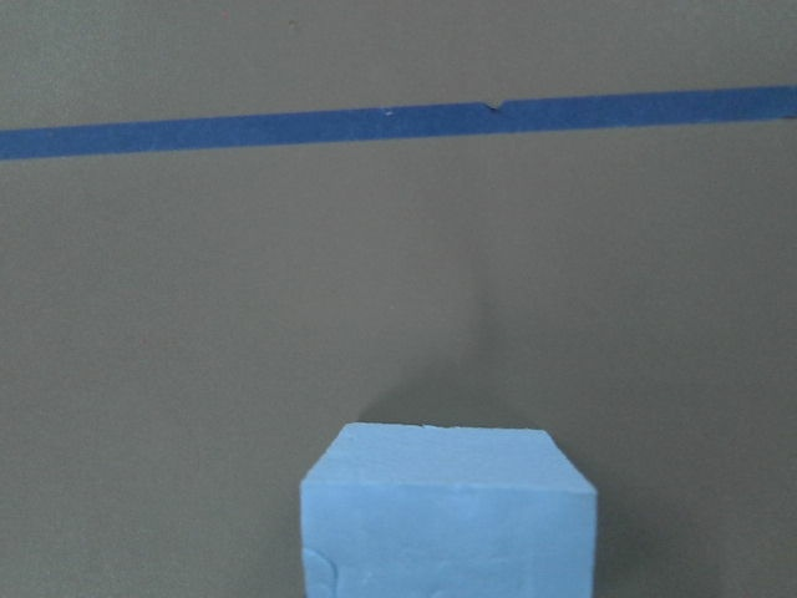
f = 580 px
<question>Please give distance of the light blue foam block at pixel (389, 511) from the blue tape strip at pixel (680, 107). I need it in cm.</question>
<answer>approximately 14.5 cm</answer>
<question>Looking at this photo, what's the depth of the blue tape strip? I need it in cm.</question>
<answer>approximately 17.4 cm</answer>
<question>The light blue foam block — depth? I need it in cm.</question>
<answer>approximately 11.7 cm</answer>
